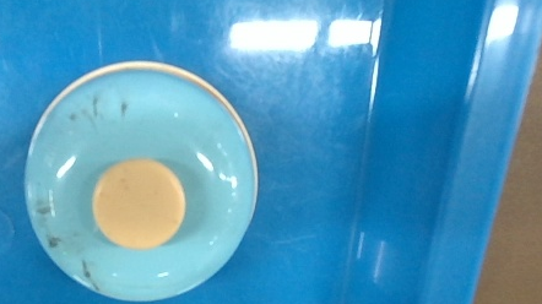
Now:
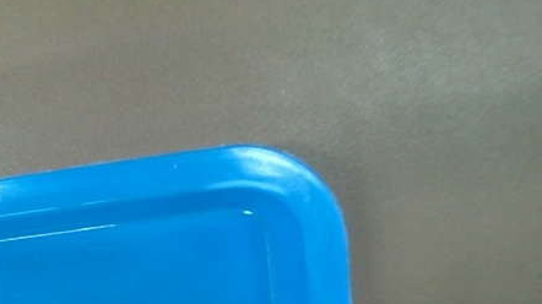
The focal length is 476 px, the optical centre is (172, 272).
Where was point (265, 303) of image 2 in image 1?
[377, 3]
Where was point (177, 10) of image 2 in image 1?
out of view
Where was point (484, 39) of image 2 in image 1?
out of view
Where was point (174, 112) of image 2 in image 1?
out of view
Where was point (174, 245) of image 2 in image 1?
out of view
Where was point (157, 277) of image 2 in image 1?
out of view
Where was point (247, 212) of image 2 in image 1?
out of view
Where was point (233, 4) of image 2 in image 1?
out of view
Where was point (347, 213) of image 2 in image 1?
out of view
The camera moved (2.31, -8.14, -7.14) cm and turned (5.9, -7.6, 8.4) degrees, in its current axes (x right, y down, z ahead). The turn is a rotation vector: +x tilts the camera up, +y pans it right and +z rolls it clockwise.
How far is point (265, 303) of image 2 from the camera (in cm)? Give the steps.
Match in image 1: (377, 3)
Lens distortion: small
Corrected for the turn = (377, 3) rotated by (-5.9, 7.6, -8.4) degrees = (403, 19)
Disparity in y = 19 - 303 = -284 px
Pixels from centre = 19 - 272 = -253 px
Depth = (focal length * move down - pixels from centre * move ahead) / disparity = (476 * (-8.14) - (-253) * (-7.14)) / (-284) = (-3874.64 - 1806.42) / (-284) = -5681.06 / (-284) = 20.0 cm
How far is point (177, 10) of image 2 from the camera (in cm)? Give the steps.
Match in image 1: out of view, so can't triangulate
Estimated depth ~ 18.0 cm
